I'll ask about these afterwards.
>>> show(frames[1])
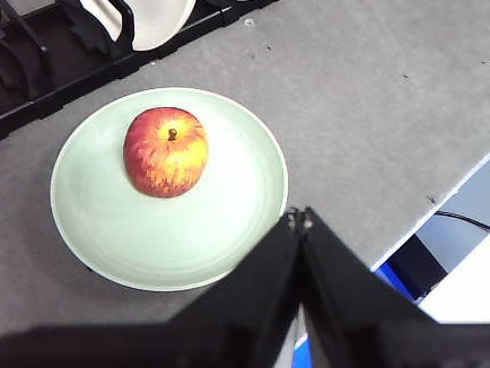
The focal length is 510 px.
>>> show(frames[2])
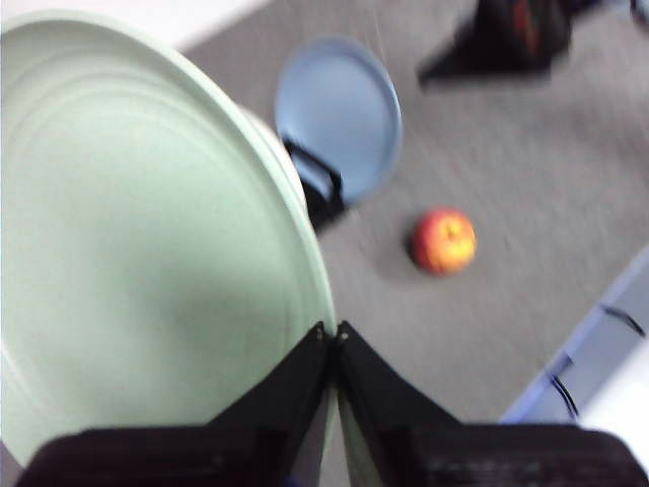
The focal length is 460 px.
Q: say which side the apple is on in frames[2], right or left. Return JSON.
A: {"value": "right"}
